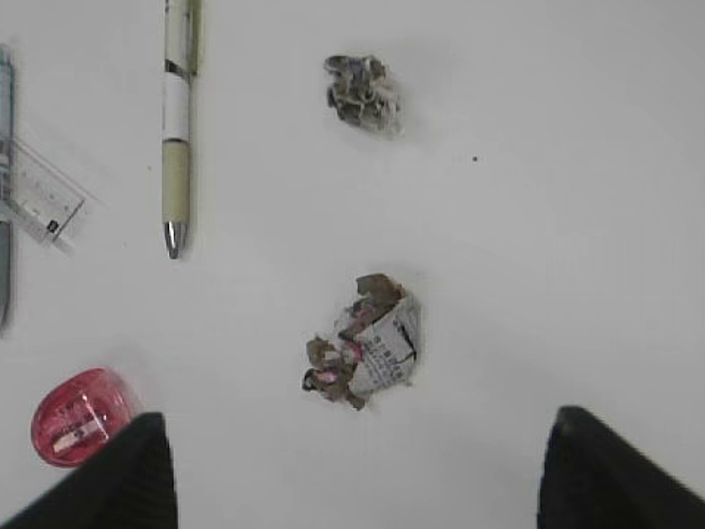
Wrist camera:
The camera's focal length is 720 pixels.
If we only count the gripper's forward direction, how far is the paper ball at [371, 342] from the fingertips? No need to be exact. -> I'd say 15 cm.
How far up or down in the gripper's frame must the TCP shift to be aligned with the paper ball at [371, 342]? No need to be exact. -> You'd move 7 cm down.
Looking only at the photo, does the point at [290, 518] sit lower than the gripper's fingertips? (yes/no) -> Yes.
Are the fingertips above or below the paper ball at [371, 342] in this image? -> In the image, the fingertips are below the paper ball at [371, 342].
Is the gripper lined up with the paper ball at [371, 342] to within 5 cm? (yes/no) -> no
